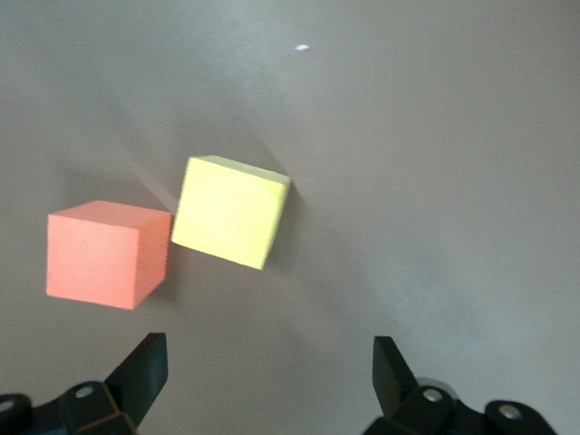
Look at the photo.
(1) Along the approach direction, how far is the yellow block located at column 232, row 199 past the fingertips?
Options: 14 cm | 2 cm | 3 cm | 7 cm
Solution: 7 cm
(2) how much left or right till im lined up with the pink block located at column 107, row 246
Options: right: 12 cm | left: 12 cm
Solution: left: 12 cm
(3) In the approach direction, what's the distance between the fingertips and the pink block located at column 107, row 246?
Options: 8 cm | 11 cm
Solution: 8 cm
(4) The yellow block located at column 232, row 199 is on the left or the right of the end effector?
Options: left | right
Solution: left
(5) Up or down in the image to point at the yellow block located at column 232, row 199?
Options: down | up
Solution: up
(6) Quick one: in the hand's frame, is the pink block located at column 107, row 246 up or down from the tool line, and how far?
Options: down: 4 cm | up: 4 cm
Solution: up: 4 cm
